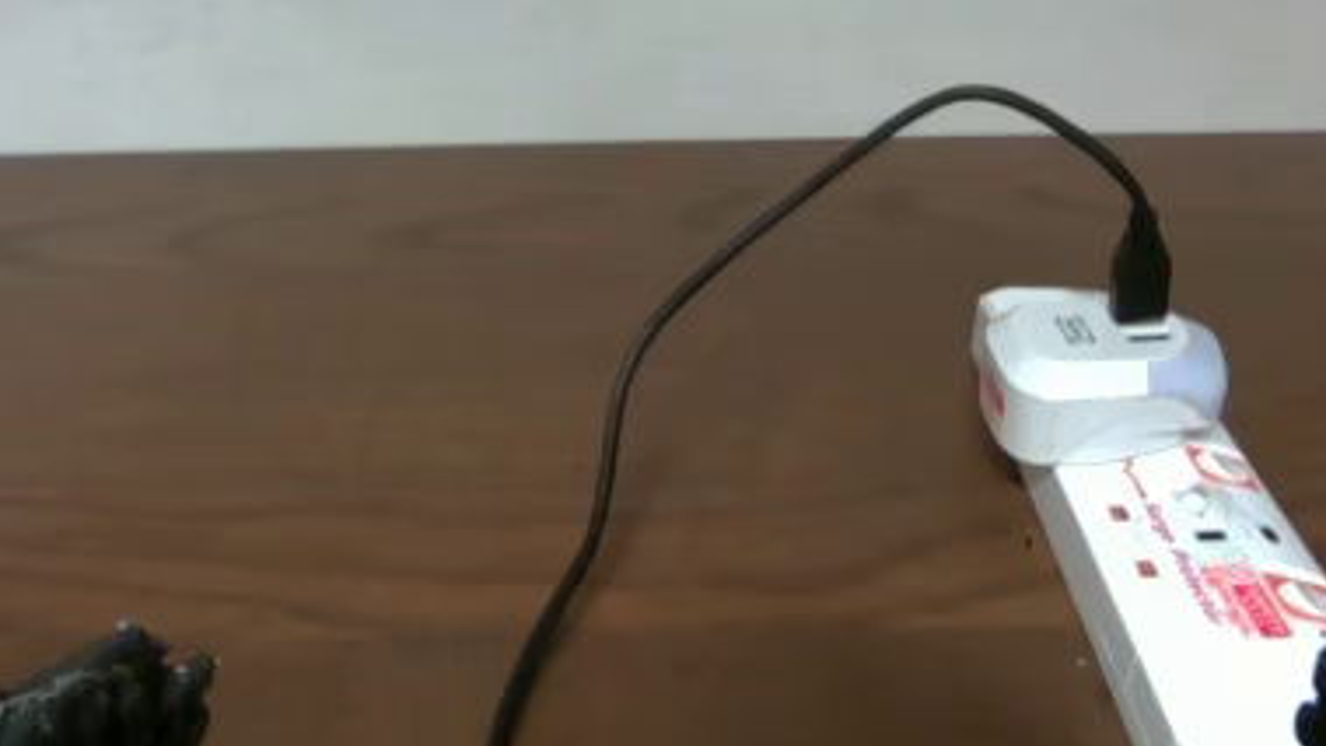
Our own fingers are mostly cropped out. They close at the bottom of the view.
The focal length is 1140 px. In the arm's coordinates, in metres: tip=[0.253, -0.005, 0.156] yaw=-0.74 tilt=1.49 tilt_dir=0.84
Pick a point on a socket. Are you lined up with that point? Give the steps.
Socket: at (1194, 607)
Going straight down, the gripper lands: below the image
Offset right in the image ≈ 0.120 m
Offset up in the image ≈ 0.156 m
Image right, in the arm's axes = (cos(yaw), sin(yaw)) = (cos(-0.74), sin(-0.74)) = (0.738, -0.674)
Image up, in the arm's axes = (-sin(yaw), cos(yaw)) = (0.674, 0.738)
Move = offset right × image right + offset up × image up = 0.120 × (0.738, -0.674) + 0.156 × (0.674, 0.738) = (0.194, 0.034) m
New position = tip + move = (0.253, -0.005) + (0.194, 0.034) = (0.447, 0.029) m
Length of the move = √(0.194² + 0.034²) = 0.197 m
Lined up (within 0.02 m)? 0.197 ≥ 0.02, so no
